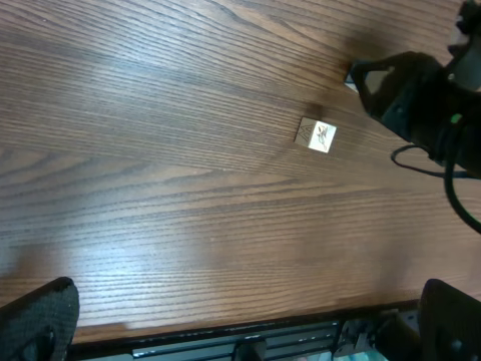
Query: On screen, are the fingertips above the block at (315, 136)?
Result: Nope.
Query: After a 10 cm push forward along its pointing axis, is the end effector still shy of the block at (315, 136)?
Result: Yep.
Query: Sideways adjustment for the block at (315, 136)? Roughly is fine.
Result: Right 8 cm.
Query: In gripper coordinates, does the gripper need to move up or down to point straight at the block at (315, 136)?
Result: Down.
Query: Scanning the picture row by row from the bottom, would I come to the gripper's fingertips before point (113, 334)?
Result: Nope.
